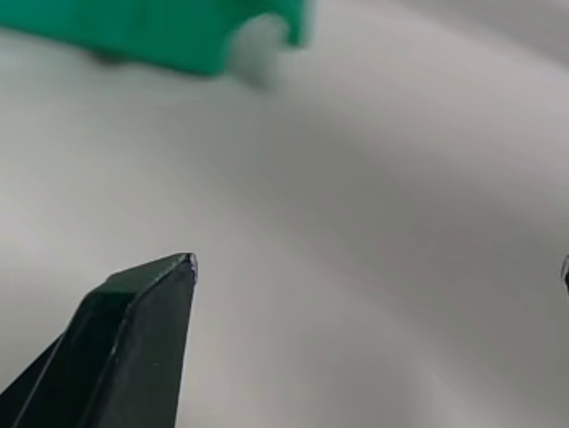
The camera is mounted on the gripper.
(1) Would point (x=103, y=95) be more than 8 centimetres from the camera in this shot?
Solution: yes
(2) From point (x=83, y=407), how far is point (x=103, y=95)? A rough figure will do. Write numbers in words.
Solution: sixteen centimetres
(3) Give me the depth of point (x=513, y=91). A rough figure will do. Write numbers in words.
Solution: twenty-six centimetres
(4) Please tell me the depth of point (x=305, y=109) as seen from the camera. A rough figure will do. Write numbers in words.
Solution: twenty-two centimetres
